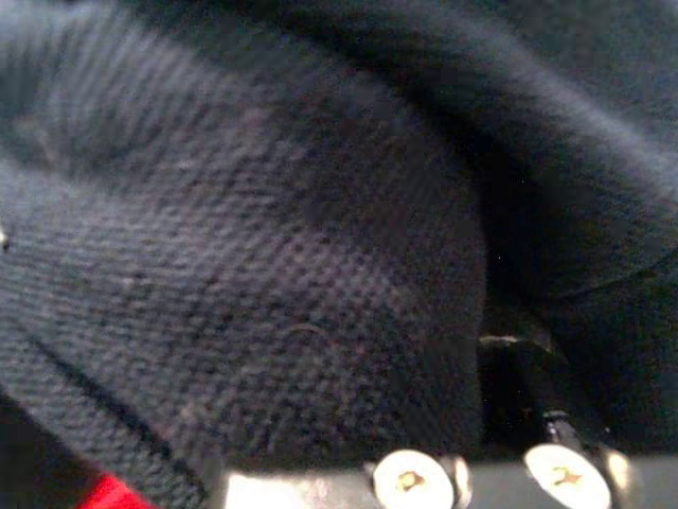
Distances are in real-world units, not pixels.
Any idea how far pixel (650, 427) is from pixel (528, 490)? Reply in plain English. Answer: Just about 1.3 inches.
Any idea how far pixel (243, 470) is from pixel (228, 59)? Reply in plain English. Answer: Just about 2.0 inches.
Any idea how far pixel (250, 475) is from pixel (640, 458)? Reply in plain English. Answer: Just about 2.0 inches.
